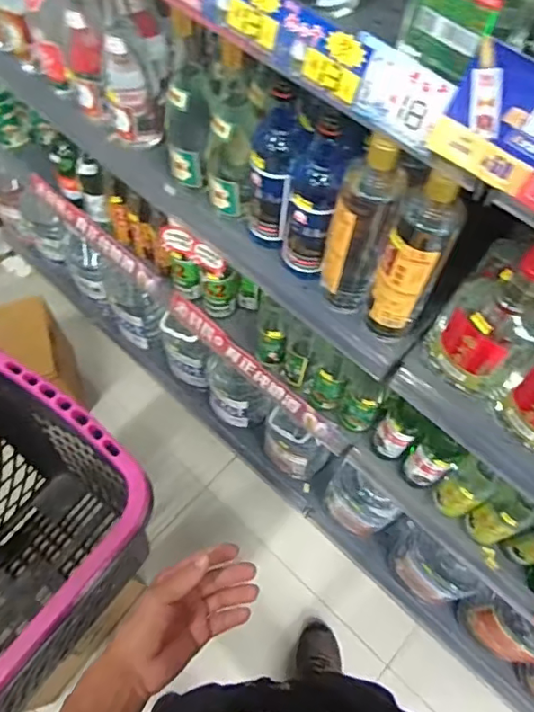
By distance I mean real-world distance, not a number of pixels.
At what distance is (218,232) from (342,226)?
313 millimetres

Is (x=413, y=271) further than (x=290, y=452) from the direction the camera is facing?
No

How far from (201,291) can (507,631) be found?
858 millimetres

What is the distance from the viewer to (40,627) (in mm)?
634

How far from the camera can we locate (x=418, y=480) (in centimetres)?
93.0

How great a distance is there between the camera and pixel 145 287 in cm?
115.3

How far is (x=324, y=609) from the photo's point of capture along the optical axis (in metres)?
1.318

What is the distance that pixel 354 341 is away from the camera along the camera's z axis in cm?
73.0

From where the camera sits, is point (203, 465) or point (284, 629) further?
point (203, 465)

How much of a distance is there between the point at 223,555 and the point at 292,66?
46.0 cm

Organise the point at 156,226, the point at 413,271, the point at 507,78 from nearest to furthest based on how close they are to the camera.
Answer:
the point at 507,78, the point at 413,271, the point at 156,226

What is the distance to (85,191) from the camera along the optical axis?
1.106m

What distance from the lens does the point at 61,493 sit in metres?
1.130

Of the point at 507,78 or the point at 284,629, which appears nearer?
the point at 507,78

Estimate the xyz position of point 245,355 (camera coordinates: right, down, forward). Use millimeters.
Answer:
(-41, -1, 1065)

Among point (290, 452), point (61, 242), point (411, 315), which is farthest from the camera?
point (61, 242)

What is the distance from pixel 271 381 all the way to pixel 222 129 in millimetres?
507

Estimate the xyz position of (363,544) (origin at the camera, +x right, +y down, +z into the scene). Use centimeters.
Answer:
(22.0, 42.8, 124.9)

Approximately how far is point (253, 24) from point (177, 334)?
2.517ft

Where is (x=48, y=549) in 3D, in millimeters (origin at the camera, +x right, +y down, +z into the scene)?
(-436, 386, 1096)

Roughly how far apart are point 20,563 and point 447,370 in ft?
2.971

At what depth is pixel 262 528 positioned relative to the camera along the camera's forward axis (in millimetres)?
1452

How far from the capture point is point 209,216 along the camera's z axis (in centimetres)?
82.6
